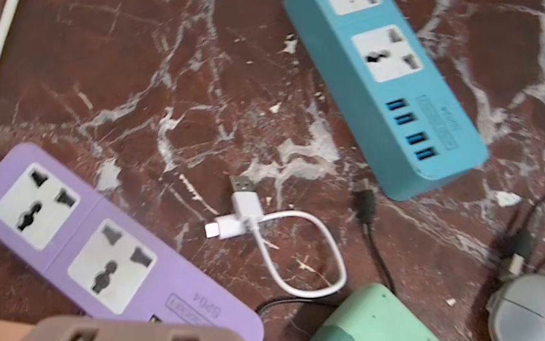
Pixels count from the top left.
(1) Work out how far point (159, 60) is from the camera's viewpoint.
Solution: 294 millimetres
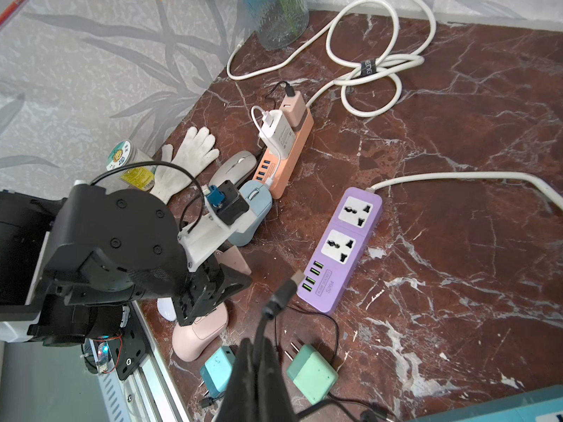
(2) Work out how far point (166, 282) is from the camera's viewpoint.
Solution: 215 millimetres
